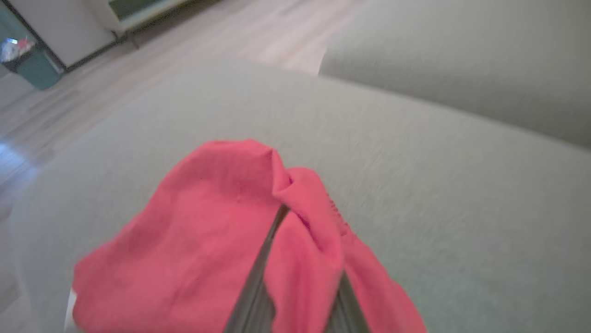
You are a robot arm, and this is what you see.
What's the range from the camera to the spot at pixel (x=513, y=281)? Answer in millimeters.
157 millimeters
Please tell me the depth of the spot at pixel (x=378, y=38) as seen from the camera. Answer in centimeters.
46.2 centimeters
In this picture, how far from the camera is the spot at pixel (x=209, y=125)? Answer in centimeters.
33.1 centimeters
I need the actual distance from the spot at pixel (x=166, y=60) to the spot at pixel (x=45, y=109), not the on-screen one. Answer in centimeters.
84.4 centimeters
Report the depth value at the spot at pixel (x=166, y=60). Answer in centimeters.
145.5 centimeters
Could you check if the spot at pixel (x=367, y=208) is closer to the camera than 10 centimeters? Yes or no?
No
